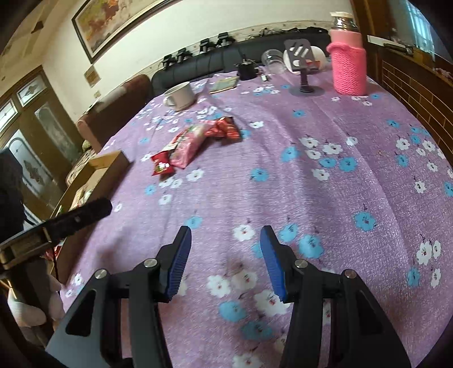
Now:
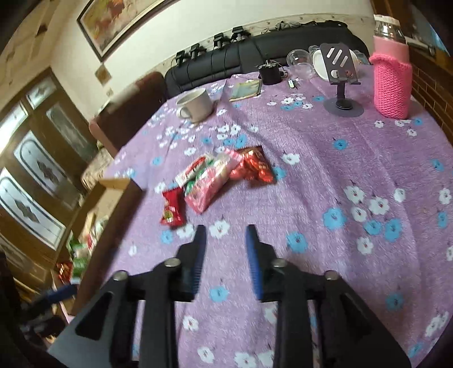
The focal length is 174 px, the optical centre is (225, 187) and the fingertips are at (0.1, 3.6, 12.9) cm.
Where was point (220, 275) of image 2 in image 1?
[194, 208]
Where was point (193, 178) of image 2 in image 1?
[176, 145]
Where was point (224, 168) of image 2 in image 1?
[200, 130]
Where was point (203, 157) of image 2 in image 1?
[185, 130]
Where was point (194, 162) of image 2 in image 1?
[177, 135]
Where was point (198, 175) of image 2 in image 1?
[180, 141]
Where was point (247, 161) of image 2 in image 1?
[218, 124]
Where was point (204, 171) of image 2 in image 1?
[185, 137]
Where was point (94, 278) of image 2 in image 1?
[79, 239]
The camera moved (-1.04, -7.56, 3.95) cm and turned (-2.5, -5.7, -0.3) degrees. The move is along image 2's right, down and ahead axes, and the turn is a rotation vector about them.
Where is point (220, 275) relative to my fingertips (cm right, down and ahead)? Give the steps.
Match in image 1: (194, 208)
Lens distortion: too large to triangulate
Depth by eye: about 16.2 cm
Right of the camera: about -0.5 cm
Down from the camera: about 9.1 cm
Offset = (right, down, depth) - fingertips = (-0.5, 9.1, 16.2) - (0.1, 3.6, 12.9) = (-0.6, 5.5, 3.3) cm
Would the fingertips close on that exact spot? no
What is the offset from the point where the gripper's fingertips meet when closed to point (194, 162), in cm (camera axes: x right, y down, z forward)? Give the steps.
Match in image 1: (177, 135)
Lens distortion: too large to triangulate
Depth by eye: about 28.0 cm
Right of the camera = (x - centre x) * depth / focal length = (194 - 225) * 28.0 / 174 = -5.0 cm
Down from the camera = (y - centre y) * depth / focal length = (162 - 187) * 28.0 / 174 = -4.0 cm
Offset = (right, down, depth) - fingertips = (-5.0, -4.0, 28.0) - (0.1, 3.6, 12.9) = (-5.1, -7.6, 15.1) cm
Would the fingertips close on that exact spot? no
